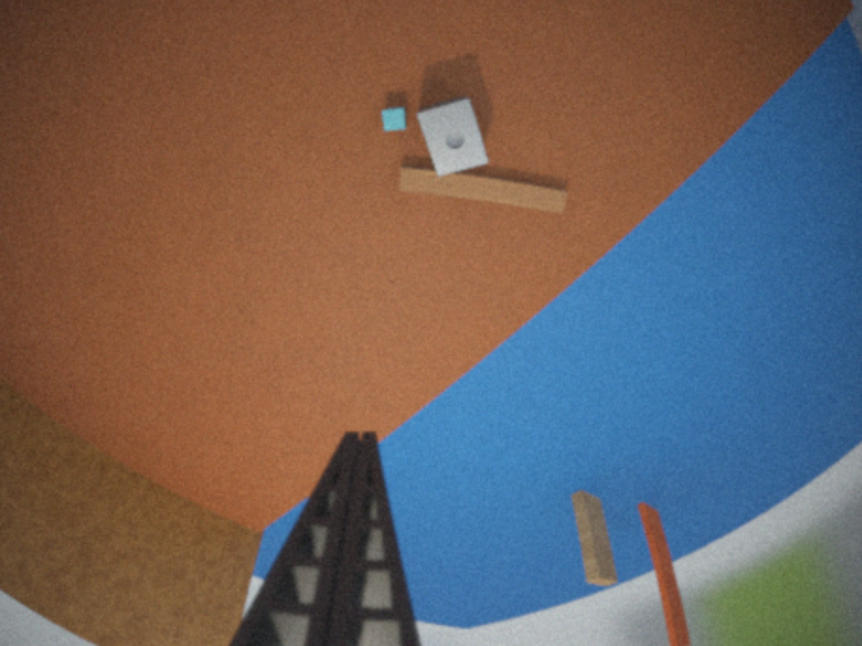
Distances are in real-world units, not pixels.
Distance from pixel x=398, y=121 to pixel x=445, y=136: 5.4 centimeters
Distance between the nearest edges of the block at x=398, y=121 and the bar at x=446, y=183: 4.0 centimeters
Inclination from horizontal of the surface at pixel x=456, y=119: 0 degrees
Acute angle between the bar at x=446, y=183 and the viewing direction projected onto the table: 84 degrees
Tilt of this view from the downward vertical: 36 degrees
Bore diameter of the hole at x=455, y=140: 1.5 centimeters
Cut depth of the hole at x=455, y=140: 0.9 centimeters
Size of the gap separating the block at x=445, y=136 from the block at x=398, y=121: 1.3 centimeters
